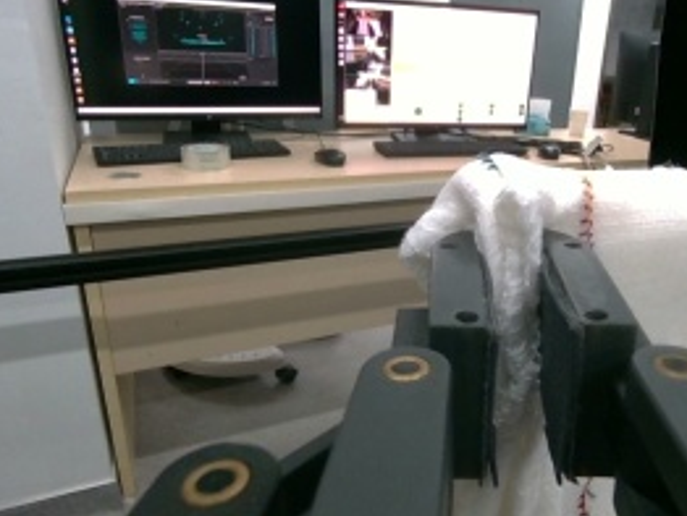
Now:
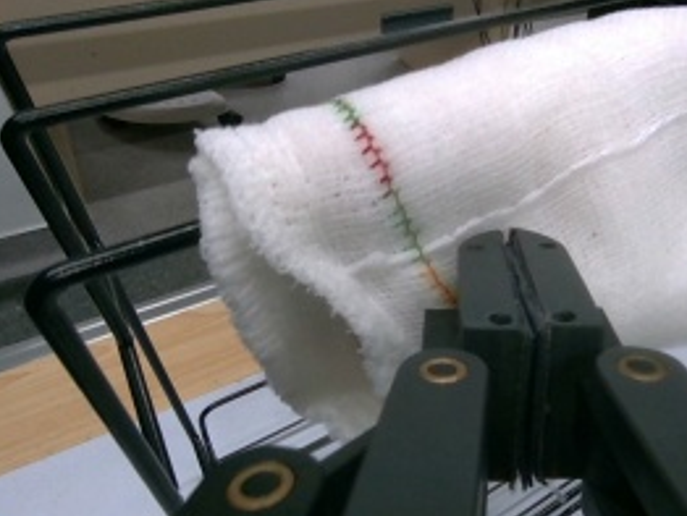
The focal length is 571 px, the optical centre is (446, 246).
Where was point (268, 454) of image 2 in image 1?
on the gripper
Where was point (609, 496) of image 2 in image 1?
on the gripper
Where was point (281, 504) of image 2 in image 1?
on the gripper
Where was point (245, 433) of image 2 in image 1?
out of view
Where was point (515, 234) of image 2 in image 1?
moved
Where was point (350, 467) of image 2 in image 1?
on the gripper
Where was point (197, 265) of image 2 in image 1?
out of view
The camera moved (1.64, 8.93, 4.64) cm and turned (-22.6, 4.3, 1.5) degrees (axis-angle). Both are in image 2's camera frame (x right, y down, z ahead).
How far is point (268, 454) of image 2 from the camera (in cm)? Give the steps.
In image 1: it moves with the camera, so can't triangulate
Depth by eye ≈ 5.8 cm
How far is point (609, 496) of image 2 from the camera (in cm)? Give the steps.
In image 1: it moves with the camera, so can't triangulate
Depth by eye ≈ 7.1 cm
